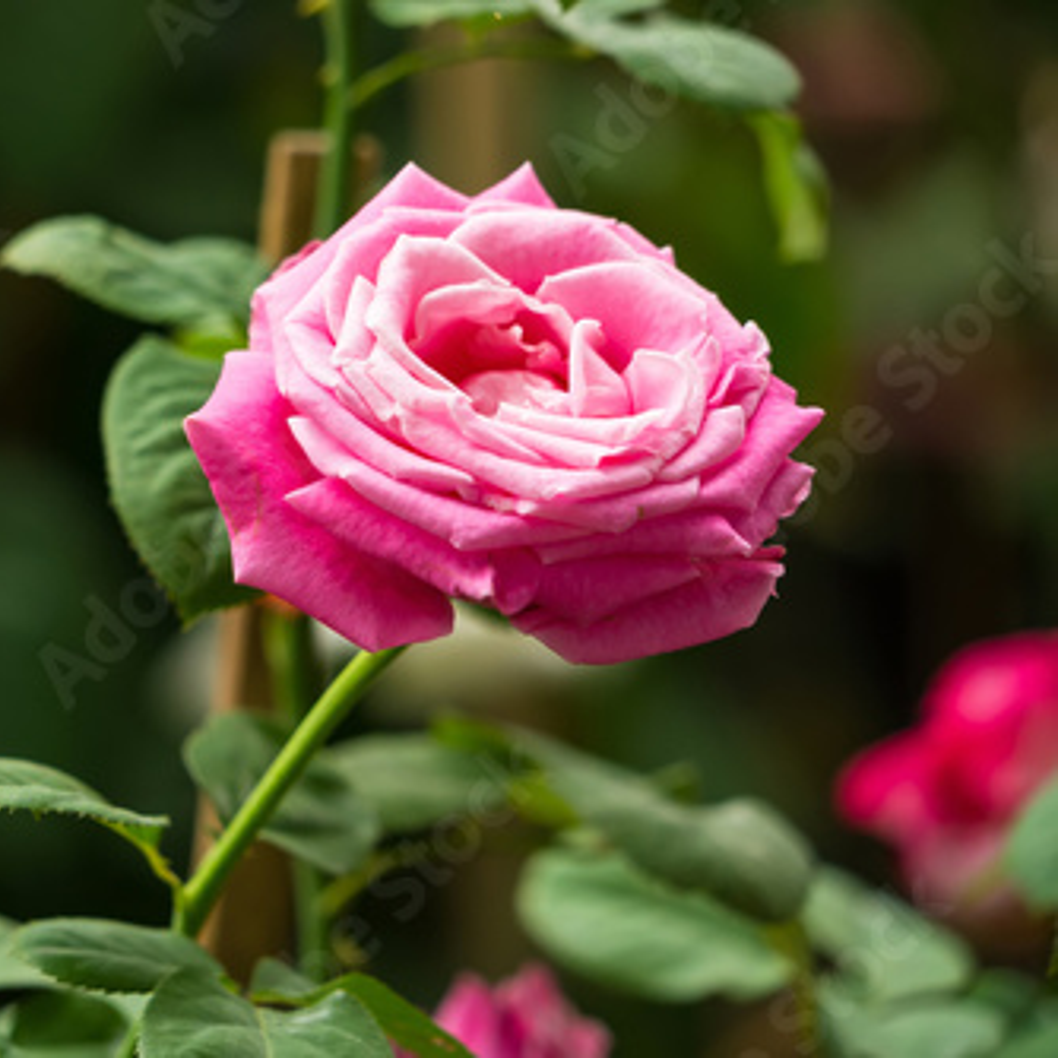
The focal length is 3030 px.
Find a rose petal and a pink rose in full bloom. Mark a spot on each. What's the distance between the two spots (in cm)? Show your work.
Rose petal: at (293, 536), depth ≈ 41.2 cm
Pink rose in full bloom: at (505, 432), depth ≈ 41.0 cm
Difference across the image ≈ 3.2 cm
Depth difference = 41.2 − 41.0 = 0.2 cm
Total distance = √(difference across the image² + depth difference²) = √(3.2² + 0.2²) = 3.2 cm
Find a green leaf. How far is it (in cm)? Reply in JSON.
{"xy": [685, 834], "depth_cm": 54.5}
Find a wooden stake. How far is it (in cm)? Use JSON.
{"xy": [239, 638], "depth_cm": 55.6}
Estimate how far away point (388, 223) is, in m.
0.43
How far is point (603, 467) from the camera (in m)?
0.41
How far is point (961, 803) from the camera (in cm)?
72.6
